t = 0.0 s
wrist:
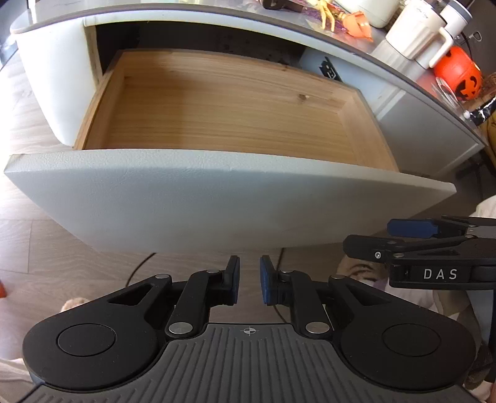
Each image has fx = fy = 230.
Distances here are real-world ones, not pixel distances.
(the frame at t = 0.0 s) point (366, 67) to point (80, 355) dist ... 354mm
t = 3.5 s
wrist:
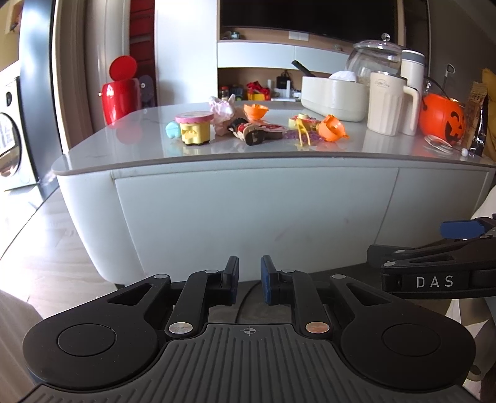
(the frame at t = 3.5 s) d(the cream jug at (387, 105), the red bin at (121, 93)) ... 1305mm
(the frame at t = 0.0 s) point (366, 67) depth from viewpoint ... 234mm
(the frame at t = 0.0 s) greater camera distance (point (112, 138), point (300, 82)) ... point (300, 82)
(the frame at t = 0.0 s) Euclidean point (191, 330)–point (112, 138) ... 270mm
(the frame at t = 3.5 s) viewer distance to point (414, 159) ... 326mm
